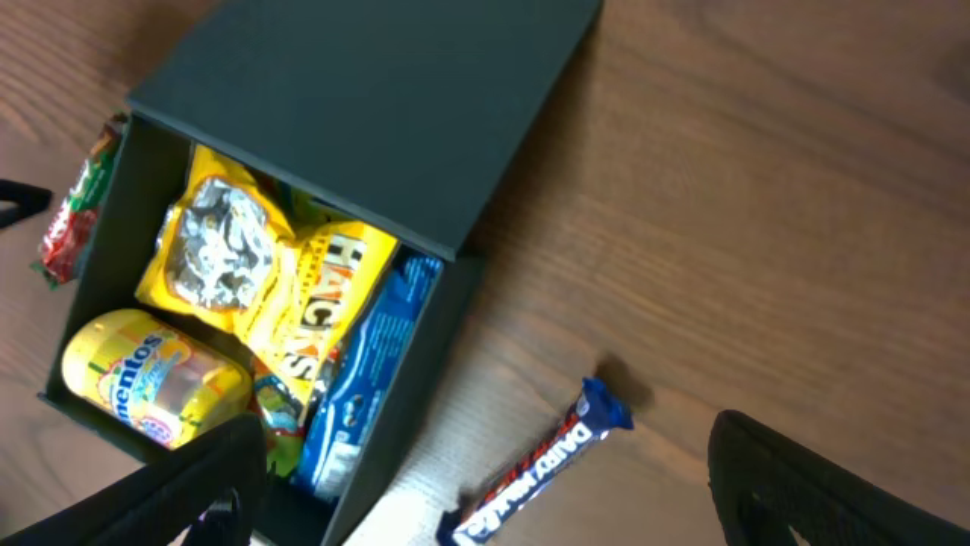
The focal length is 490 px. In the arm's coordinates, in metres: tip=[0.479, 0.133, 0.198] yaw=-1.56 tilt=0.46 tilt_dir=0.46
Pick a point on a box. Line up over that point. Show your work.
Box: at (372, 97)
Spot straight below the gripper: (553, 323)
Gap right in the picture ≈ -0.091 m
Gap up in the picture ≈ 0.121 m
Picture right, in the arm's axes = (cos(yaw), sin(yaw)) = (cos(-1.56), sin(-1.56)) = (0.011, -1.000)
Picture up, in the arm's axes = (-sin(yaw), cos(yaw)) = (1.000, 0.011)
Move = gap right * picture right + gap up * picture up = -0.091 * (0.011, -1.000) + 0.121 * (1.000, 0.011) = (0.120, 0.092) m
Target = tip + move = (0.479, 0.133) + (0.120, 0.092) = (0.599, 0.225) m
Distance to move = sqrt(0.120^2 + 0.092^2) = 0.151 m
Lined up already (within 0.02 m)? 0.151 >= 0.02, so no
